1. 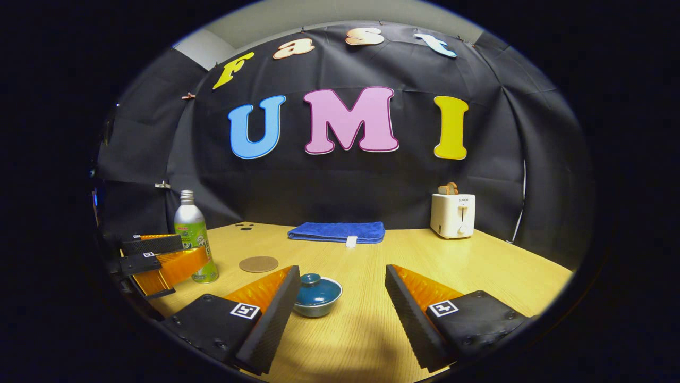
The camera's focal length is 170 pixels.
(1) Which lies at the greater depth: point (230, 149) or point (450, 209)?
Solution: point (230, 149)
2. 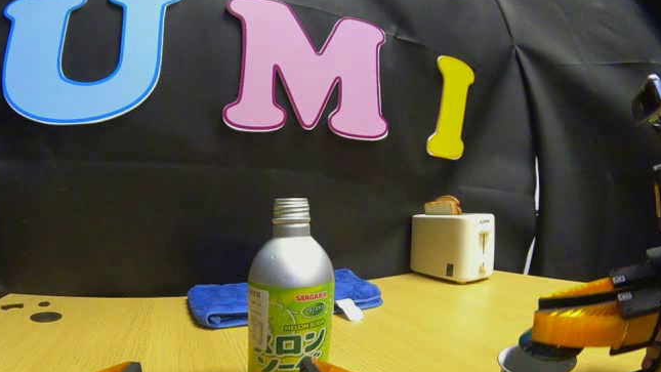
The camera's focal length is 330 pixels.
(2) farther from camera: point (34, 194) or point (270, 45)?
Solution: point (270, 45)
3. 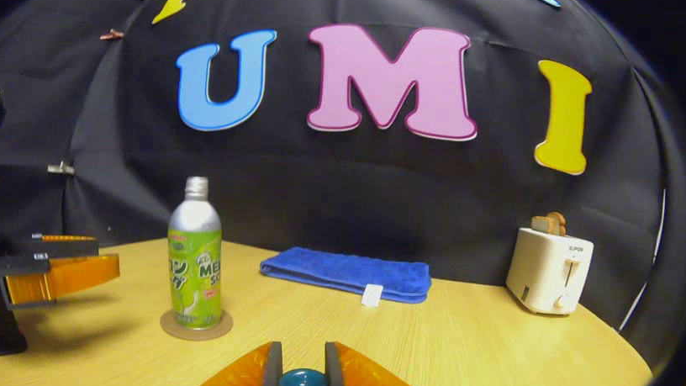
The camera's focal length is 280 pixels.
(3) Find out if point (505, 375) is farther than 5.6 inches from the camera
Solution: yes
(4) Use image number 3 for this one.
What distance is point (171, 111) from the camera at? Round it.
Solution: approximately 27 inches
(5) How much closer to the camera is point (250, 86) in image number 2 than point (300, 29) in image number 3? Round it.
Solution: 4 inches
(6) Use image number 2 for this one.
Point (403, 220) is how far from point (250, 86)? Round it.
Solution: approximately 16 inches
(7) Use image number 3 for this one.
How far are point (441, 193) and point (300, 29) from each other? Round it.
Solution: approximately 23 inches
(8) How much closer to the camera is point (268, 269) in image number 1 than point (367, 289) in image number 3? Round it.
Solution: 6 inches
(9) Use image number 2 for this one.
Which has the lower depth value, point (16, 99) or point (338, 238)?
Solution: point (16, 99)
